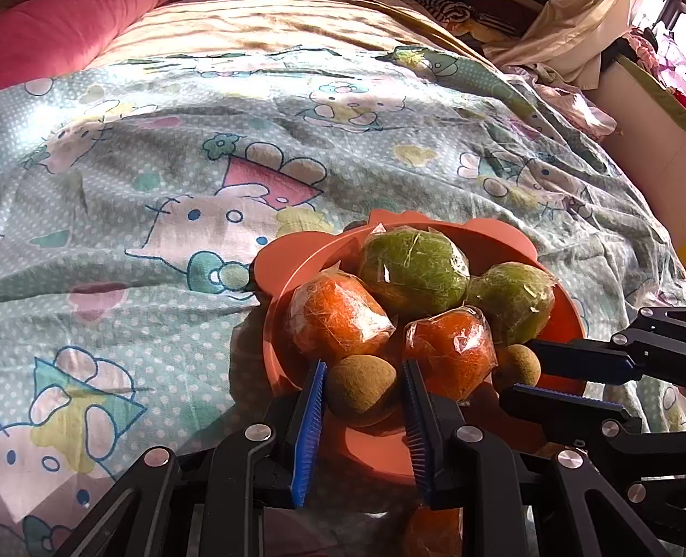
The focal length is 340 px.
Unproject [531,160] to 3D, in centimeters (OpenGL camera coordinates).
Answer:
(16.3, 10.6, -25.0)

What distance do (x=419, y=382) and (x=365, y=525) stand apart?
0.06 meters

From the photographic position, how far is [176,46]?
1.116ft

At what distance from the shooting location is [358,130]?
24.8 centimetres

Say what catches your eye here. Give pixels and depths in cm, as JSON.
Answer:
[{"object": "orange plate", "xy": [297, 269], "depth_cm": 15.5}, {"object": "Hello Kitty bedspread", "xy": [144, 187], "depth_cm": 16.8}, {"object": "small brown fruit", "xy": [359, 390], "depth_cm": 10.5}]

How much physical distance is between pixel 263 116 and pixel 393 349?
204 millimetres

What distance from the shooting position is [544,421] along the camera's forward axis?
10.5 centimetres

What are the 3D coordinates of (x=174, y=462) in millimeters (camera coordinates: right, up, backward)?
(-41, -43, -65)

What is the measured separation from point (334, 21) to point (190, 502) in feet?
2.25

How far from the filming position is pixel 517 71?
3.540 ft

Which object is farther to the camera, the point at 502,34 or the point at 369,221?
the point at 502,34

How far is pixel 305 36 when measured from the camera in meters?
0.41

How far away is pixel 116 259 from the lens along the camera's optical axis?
0.13m

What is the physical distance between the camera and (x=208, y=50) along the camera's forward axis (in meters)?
0.34

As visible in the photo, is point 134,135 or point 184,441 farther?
point 134,135

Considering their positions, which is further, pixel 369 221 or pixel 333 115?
pixel 333 115

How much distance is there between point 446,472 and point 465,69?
1.522 ft

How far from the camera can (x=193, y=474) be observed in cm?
6.6
